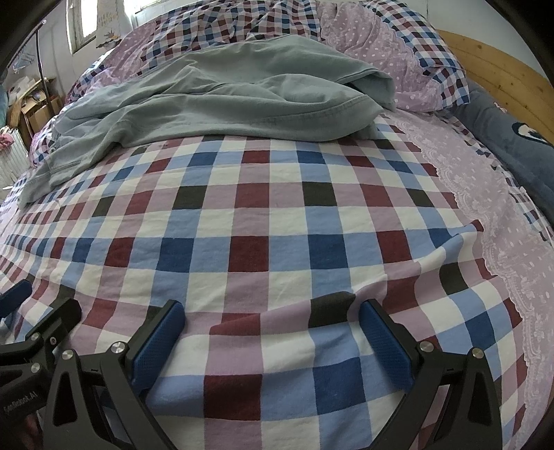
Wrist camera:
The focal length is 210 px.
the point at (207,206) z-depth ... 149 mm
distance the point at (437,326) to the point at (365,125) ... 204 mm
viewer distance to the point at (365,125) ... 193 mm
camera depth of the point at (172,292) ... 111 mm
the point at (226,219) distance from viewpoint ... 142 mm
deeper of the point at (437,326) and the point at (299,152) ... The point at (299,152)
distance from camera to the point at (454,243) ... 113 mm
